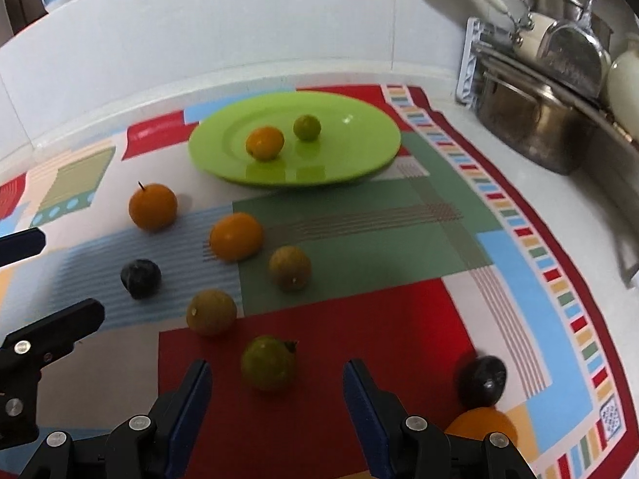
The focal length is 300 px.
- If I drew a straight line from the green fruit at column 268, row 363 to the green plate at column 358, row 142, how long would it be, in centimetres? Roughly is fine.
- distance from the green fruit at column 268, row 363 to the green plate at column 358, row 142 is roughly 24 cm
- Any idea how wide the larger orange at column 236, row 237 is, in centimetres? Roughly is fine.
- The width across the larger orange at column 236, row 237 works out to 4 cm.
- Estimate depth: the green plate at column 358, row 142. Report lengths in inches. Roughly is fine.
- Looking through the camera, the green plate at column 358, row 142 is about 11 in away.
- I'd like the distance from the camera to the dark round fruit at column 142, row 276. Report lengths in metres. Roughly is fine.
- Measured from the camera, the dark round fruit at column 142, row 276 is 0.17 m away.
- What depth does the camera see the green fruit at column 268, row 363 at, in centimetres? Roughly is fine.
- The camera is separated from the green fruit at column 268, row 363 by 13 cm.
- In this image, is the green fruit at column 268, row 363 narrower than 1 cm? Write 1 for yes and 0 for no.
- 0
